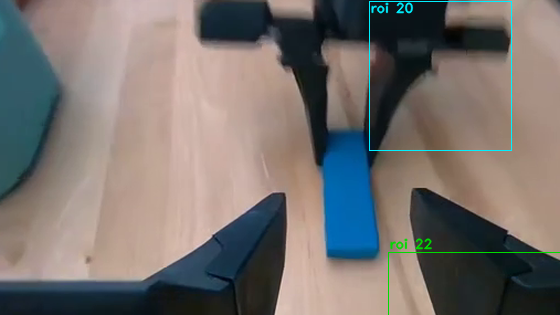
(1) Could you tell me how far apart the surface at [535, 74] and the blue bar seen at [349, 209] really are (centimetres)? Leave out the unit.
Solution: 20.9
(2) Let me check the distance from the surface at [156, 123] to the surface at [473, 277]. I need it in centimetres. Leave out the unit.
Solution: 28.2
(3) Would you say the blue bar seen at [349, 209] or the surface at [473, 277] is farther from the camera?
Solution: blue bar seen at [349, 209]
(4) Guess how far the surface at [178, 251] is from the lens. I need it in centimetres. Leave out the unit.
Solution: 23.6
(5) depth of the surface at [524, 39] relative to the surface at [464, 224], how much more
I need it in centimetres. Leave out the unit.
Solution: 23.1
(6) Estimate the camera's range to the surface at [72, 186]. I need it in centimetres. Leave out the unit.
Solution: 27.9
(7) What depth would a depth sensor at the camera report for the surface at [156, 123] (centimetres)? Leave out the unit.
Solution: 30.6
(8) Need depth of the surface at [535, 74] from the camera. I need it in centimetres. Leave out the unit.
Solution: 28.1
